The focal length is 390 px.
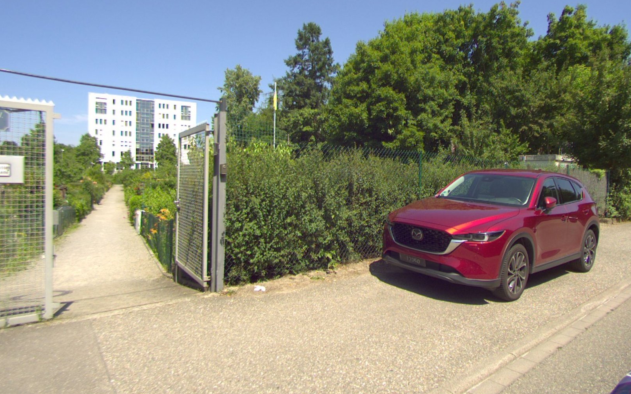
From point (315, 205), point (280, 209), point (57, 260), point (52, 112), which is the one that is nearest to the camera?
point (52, 112)

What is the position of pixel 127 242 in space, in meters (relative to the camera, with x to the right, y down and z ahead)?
(-6.85, 1.59, 14.43)

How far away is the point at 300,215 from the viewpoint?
18.1ft

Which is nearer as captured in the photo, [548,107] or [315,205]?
[315,205]

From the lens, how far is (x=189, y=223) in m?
5.75

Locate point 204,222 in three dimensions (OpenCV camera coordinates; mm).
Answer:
(-1545, 336, 5475)

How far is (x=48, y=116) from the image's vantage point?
3779 mm

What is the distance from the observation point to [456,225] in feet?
15.4

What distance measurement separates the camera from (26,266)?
28.9 ft

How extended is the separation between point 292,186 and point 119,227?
1879 cm

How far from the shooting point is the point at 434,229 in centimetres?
490

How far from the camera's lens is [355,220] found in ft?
20.0

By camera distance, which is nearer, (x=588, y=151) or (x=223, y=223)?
(x=223, y=223)

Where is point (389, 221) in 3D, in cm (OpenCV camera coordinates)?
(116, 37, 602)

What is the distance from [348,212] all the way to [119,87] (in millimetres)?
3498

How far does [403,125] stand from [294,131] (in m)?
21.4

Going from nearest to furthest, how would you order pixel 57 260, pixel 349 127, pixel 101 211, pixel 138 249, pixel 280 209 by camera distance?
pixel 280 209
pixel 57 260
pixel 138 249
pixel 349 127
pixel 101 211

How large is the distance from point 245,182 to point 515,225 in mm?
3456

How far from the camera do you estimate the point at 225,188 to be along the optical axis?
484 cm

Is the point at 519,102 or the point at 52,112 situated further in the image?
the point at 519,102

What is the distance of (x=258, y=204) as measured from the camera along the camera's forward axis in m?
5.07

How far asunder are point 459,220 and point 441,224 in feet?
0.72

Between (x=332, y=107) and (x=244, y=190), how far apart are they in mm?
23932
